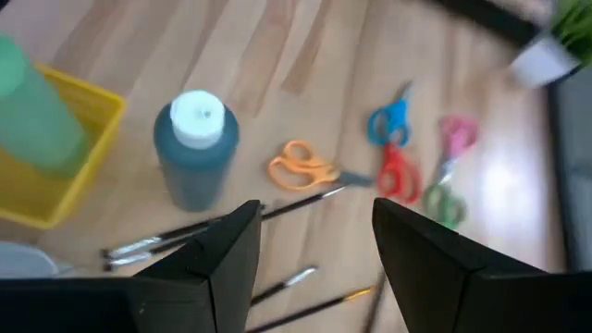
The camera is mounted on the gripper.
Question: Would pushing the thin dark brushes at (184, 229) toward the gripper mean moving it rightward in the camera's view?
Answer: Yes.

Question: If the centre marker had to be moved to sit on the grey paint bottle at (195, 149), should the marker go right or left?
Answer: Left.

Question: If something struck the grey paint bottle at (195, 149) on its right as seen in the photo, would the grey paint bottle at (195, 149) move toward the edge or the middle of the frame?
Answer: The edge.

Question: If the robot must leave behind whichever item appears nearer the bottom of the photo, which of the thin dark brushes at (184, 229) or the grey paint bottle at (195, 149) does it take?
Answer: The grey paint bottle.

